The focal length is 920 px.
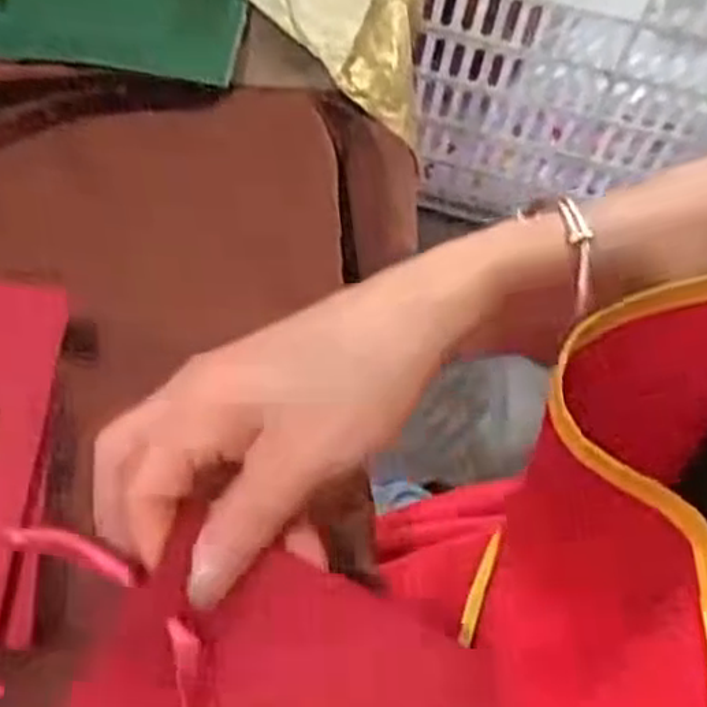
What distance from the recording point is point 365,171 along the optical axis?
494mm

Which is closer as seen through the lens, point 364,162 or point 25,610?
point 25,610

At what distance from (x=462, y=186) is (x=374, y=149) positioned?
0.633 meters

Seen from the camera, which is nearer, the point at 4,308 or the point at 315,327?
the point at 315,327

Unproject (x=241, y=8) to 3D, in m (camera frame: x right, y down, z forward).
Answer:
(-0.060, -0.181, 0.495)

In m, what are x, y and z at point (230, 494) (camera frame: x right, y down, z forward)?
(-0.038, 0.044, 0.282)

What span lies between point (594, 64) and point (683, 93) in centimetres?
9.0

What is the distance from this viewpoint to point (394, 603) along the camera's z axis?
0.317 m

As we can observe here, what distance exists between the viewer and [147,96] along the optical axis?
442 millimetres

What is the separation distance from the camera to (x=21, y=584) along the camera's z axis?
30.2 centimetres

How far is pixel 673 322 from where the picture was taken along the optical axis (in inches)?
9.15

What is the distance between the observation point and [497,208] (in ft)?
3.716

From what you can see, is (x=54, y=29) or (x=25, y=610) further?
(x=54, y=29)

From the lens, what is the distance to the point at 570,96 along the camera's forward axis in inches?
38.99

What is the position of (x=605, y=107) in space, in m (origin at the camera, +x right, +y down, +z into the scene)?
(0.251, -0.245, 0.958)

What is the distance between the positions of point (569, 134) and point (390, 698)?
0.842 metres

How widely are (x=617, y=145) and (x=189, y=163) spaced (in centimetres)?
66.6

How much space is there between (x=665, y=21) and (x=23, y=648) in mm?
791

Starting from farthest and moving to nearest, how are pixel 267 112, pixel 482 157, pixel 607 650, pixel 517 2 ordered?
pixel 482 157 > pixel 517 2 > pixel 267 112 > pixel 607 650

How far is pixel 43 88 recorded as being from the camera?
1.415 feet

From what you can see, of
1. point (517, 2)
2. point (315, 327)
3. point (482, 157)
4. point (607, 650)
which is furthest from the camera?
point (482, 157)

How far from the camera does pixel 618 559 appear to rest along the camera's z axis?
0.756 ft

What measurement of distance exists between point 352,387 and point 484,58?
0.755m
